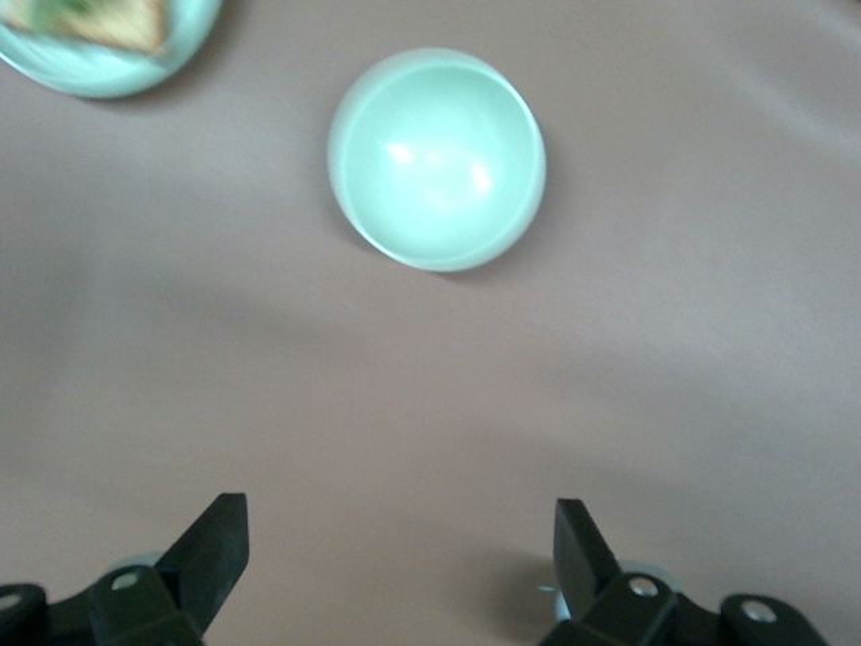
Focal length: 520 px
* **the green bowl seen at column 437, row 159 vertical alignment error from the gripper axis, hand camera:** Up 0.17 metres
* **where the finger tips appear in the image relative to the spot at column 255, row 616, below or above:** Above
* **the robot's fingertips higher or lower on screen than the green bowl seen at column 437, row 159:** Lower
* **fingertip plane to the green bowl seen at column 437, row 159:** 0.23 metres
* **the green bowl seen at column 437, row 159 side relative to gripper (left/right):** Right
